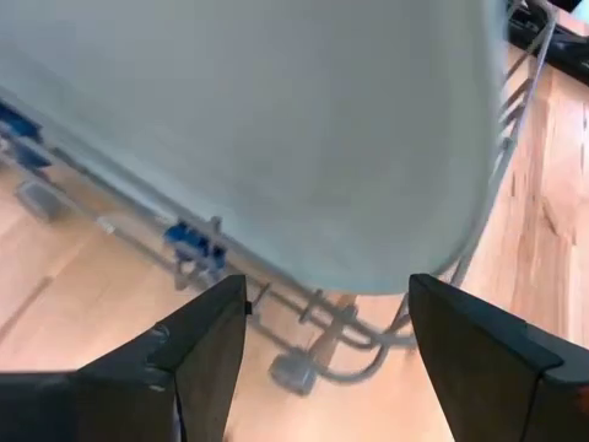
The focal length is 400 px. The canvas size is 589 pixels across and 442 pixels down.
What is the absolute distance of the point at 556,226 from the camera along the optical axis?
0.380m

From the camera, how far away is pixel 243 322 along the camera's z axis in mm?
96

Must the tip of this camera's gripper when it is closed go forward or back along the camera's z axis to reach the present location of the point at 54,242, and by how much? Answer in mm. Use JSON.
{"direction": "forward", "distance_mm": 142}

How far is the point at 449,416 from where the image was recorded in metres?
0.086

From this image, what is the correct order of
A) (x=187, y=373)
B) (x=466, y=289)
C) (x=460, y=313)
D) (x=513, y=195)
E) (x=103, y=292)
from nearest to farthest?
(x=187, y=373), (x=460, y=313), (x=103, y=292), (x=466, y=289), (x=513, y=195)

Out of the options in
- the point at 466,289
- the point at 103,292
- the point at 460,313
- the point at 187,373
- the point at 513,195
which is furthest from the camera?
the point at 513,195

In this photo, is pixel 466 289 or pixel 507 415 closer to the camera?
pixel 507 415

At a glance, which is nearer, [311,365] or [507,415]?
[507,415]

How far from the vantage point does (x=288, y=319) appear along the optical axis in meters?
0.266

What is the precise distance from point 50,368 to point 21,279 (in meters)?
0.058

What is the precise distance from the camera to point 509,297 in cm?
32.6

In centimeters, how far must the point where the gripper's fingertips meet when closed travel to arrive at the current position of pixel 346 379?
16.8

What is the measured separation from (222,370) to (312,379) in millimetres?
181

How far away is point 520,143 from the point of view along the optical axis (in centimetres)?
43.1

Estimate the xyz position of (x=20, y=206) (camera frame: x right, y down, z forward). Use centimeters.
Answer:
(-17.8, -0.9, 25.7)

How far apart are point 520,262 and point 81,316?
0.347m

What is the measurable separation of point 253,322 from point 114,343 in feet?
0.270

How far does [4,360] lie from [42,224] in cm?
8.5

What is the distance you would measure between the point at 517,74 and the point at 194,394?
1.886ft

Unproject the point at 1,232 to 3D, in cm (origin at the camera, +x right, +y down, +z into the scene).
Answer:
(-18.2, 0.7, 24.6)

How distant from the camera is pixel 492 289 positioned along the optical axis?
326mm

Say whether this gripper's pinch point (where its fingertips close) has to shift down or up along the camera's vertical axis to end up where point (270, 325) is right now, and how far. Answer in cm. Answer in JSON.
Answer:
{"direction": "down", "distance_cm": 4.9}

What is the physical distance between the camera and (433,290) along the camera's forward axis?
9.4 cm

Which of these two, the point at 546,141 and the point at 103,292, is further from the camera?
the point at 546,141

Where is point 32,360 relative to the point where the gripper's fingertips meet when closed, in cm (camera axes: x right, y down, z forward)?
(-15.4, 5.6, 10.7)

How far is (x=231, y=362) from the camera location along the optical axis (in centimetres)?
8.7

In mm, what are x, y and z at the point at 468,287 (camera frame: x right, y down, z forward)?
(141, 54, 320)
